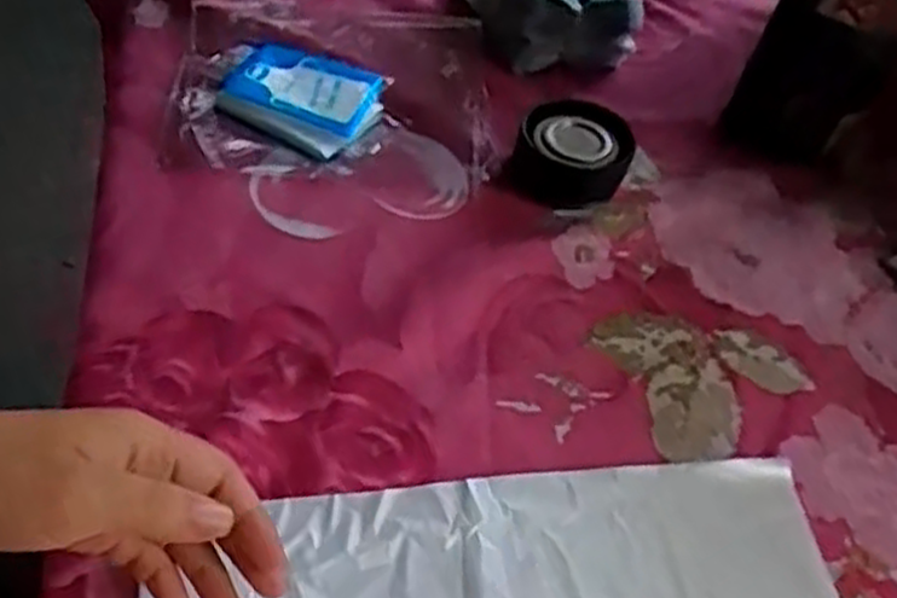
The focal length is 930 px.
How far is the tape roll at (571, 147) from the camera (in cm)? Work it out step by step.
Endpoints: (512, 153), (635, 153)
Real size ≈ 7.3 cm
Apparent size = 635 − 512 = 123 px
Depth = focal length × real size / apparent size = 930 × 7.3 / 123 = 55.2 cm
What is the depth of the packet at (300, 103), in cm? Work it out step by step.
Endpoints: (226, 73), (373, 126)
Real size ≈ 9.9 cm
Apparent size = √((373 − 226)² + (126 − 73)²) = 156 px
Depth = focal length × real size / apparent size = 930 × 9.9 / 156 = 59.0 cm
